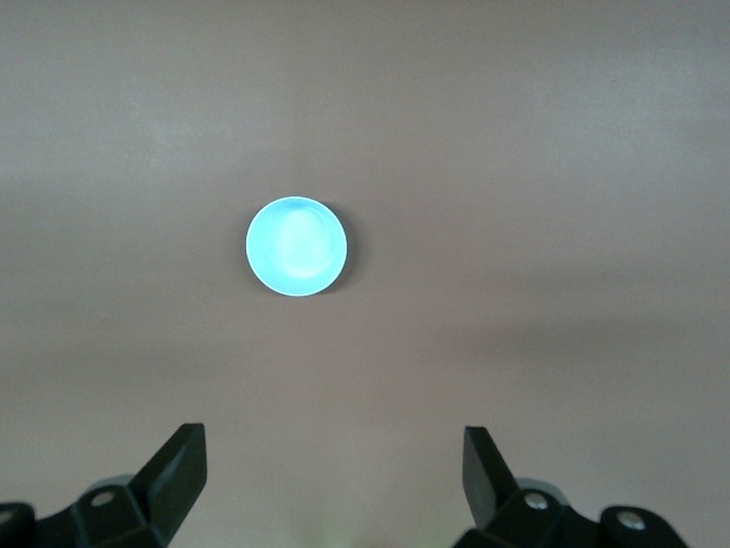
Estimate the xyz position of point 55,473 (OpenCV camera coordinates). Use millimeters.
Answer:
(-457, 288, 639)

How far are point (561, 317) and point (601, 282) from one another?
0.068 meters

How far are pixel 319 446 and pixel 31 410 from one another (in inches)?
16.22

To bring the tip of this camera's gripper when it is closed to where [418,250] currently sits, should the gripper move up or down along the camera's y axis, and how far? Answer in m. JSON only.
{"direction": "up", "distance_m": 0.092}

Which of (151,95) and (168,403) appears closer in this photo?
(151,95)

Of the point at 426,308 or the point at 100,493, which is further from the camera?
the point at 426,308

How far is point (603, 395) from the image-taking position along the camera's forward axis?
1.975 feet

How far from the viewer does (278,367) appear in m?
0.601

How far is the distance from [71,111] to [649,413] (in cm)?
85.5

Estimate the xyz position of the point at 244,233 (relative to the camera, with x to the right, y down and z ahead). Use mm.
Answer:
(-158, -54, 567)

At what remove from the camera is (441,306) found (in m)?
0.582

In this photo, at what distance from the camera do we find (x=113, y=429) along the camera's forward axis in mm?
624

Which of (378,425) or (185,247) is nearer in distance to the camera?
(185,247)

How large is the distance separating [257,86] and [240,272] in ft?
0.760

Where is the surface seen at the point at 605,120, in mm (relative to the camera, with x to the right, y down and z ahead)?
(289, -189, 533)

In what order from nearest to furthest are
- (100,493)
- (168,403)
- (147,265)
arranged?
(100,493) < (147,265) < (168,403)

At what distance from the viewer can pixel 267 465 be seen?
0.631 meters

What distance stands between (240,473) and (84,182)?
1.468ft

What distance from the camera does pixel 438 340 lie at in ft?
1.938

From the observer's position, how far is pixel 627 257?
1.855 ft

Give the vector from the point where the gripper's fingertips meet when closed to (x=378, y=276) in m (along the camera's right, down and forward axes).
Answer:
(0.024, -0.058, 0.412)

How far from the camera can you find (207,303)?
1.921 ft

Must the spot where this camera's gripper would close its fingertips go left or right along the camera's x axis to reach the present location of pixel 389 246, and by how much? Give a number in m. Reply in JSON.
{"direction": "right", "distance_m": 0.039}

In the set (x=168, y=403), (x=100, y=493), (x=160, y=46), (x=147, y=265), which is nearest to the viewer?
(x=100, y=493)

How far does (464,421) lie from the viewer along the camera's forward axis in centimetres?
61.3

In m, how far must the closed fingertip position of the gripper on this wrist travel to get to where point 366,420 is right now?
0.473

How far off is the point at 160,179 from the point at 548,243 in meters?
0.499
